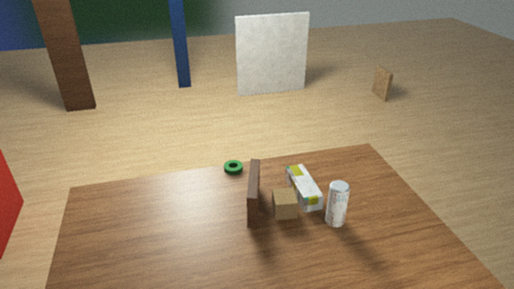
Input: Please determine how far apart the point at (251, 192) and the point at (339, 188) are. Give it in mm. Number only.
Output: 234
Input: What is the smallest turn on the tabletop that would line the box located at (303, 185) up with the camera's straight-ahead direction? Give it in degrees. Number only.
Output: 16
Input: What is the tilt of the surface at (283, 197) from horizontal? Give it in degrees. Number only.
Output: 0
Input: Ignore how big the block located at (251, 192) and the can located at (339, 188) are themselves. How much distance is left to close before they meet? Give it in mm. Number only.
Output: 194
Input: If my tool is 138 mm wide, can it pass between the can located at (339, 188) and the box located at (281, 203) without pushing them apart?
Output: No
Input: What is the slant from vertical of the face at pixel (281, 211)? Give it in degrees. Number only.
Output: 0
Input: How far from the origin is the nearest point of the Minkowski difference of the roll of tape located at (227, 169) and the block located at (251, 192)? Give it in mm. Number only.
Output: 79
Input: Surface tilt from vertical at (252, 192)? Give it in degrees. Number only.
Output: 89
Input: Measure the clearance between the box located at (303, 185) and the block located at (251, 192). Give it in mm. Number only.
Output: 92
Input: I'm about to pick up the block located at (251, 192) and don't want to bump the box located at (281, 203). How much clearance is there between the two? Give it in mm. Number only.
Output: 40
